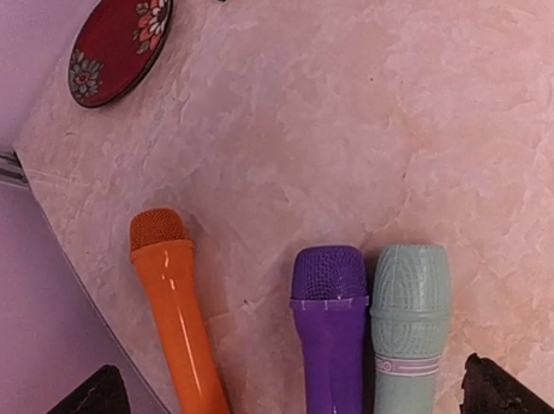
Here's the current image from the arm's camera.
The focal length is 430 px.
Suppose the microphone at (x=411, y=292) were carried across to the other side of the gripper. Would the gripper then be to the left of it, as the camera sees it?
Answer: no
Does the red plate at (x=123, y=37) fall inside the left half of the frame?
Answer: yes
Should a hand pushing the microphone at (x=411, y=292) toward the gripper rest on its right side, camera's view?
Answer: yes
